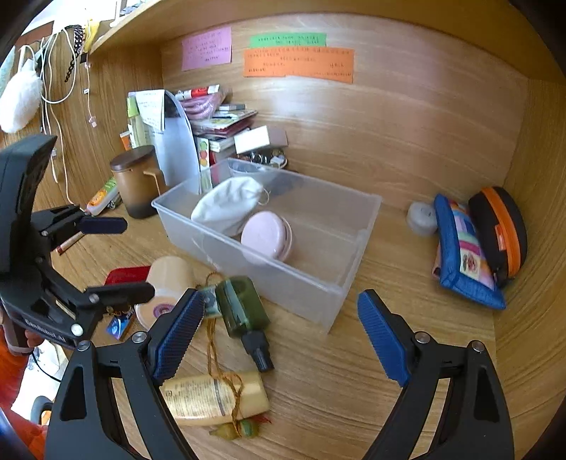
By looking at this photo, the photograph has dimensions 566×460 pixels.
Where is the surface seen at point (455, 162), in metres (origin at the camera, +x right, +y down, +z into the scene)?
(0.302, -0.125, 0.269)

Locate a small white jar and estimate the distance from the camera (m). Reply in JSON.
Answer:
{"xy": [421, 218], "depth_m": 0.316}

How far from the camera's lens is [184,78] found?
0.391 meters

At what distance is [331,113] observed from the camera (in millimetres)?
334

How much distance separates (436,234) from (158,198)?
1.486 feet

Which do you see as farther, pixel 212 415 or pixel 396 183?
pixel 396 183

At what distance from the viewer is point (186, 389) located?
0.445ft

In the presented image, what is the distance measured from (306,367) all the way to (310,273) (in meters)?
0.118

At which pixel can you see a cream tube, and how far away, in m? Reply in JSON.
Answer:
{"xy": [212, 396], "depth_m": 0.134}

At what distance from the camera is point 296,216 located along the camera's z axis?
348 mm

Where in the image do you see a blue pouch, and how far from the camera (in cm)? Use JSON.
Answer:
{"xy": [460, 248], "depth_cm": 21.0}

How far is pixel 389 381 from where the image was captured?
6.34 inches

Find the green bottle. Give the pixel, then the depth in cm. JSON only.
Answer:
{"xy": [242, 308], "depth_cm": 19.0}

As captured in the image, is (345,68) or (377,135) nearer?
(345,68)

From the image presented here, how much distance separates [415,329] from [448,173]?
0.272m

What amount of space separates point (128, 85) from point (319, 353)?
0.630 m

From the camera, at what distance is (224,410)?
0.126 m

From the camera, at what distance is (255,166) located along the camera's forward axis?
0.331 m

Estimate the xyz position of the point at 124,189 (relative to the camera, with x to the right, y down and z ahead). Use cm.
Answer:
(-26.8, -7.8, 30.3)

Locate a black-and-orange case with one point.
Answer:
(502, 226)

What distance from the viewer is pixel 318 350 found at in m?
0.193

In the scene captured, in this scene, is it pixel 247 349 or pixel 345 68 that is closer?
pixel 247 349
